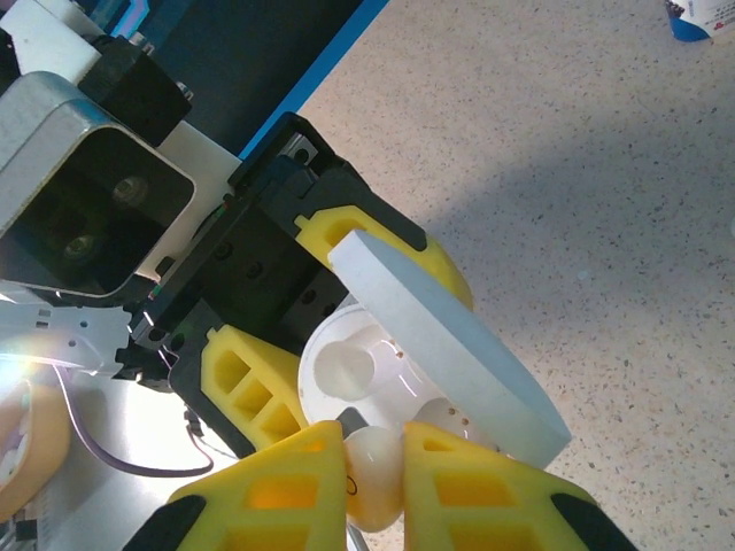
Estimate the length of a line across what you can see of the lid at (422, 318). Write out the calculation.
Actual size: about 5.4 cm
Endpoints: (343, 239), (557, 453)
Apparent size = sqrt((557 - 343)^2 + (453 - 239)^2) = 303 px
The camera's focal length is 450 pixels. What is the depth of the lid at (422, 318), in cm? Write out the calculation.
Depth = focal length * actual size / apparent size = 450 * 5.4 / 303 = 8.0 cm
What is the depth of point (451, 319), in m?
0.082
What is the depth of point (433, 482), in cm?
6.7
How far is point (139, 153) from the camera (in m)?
0.101
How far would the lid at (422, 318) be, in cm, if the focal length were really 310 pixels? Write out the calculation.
Depth = focal length * actual size / apparent size = 310 * 5.4 / 303 = 5.5 cm
